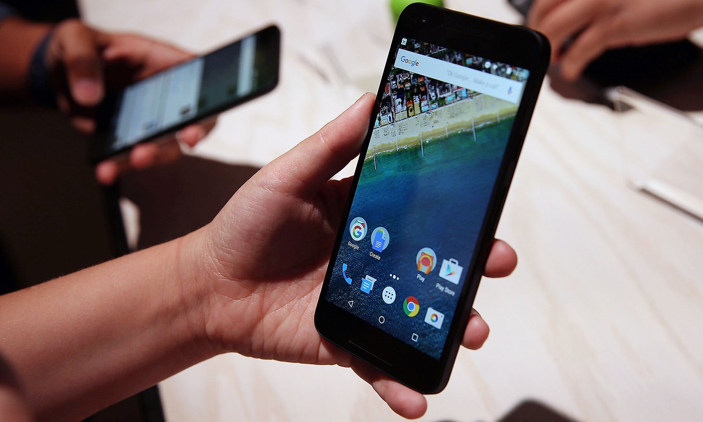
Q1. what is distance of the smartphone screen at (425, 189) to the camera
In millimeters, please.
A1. roughly 214mm

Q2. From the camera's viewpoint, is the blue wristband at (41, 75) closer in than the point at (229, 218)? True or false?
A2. false

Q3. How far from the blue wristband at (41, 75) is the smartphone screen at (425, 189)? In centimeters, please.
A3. roughly 30.8cm

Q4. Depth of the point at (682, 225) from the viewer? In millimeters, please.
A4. roughly 267mm

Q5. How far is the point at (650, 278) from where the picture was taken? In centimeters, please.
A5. roughly 25.6cm

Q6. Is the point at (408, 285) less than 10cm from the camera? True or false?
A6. false

